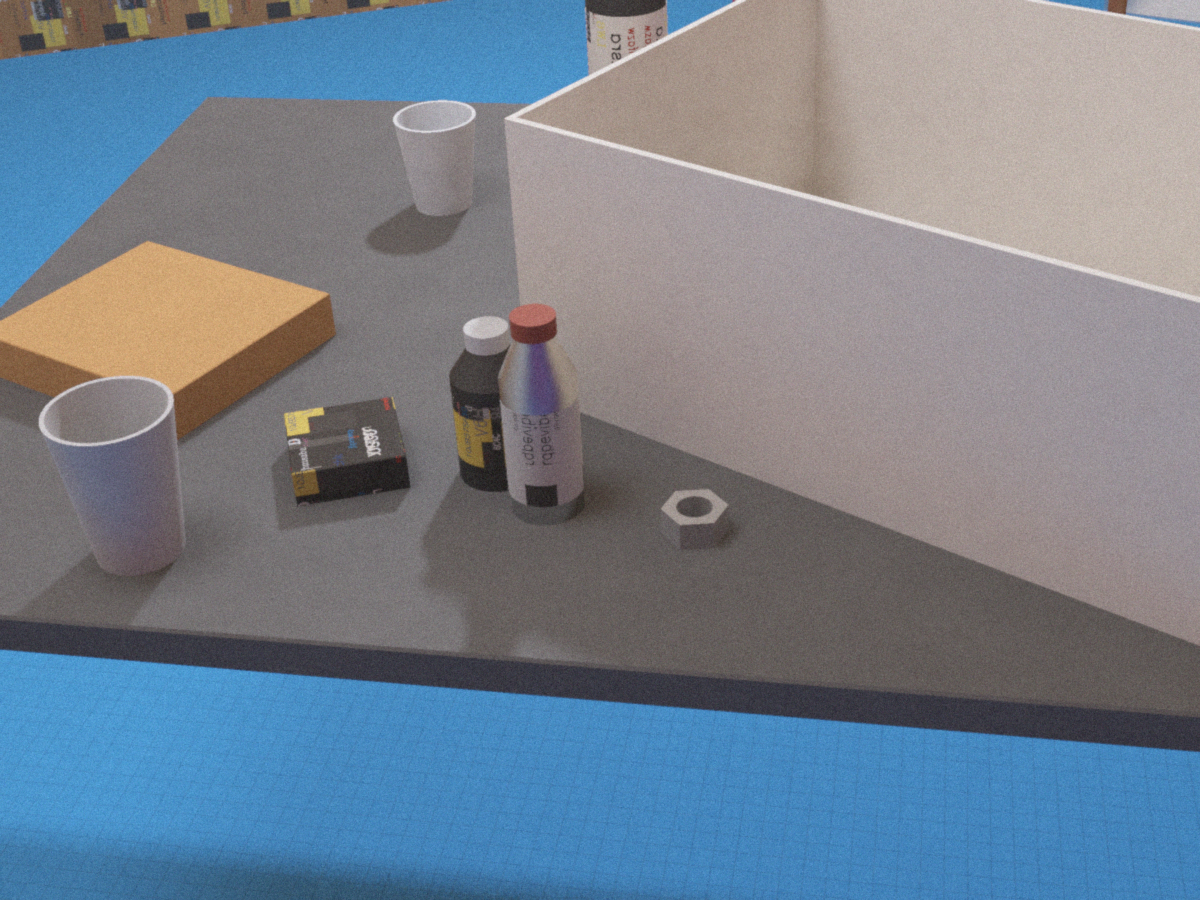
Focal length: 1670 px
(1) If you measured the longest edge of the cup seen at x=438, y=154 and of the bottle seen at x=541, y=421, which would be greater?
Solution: the bottle
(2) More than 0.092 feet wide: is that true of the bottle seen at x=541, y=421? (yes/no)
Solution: yes
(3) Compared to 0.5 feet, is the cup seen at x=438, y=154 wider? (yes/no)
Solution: no
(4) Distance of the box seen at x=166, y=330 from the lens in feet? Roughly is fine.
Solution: roughly 4 feet
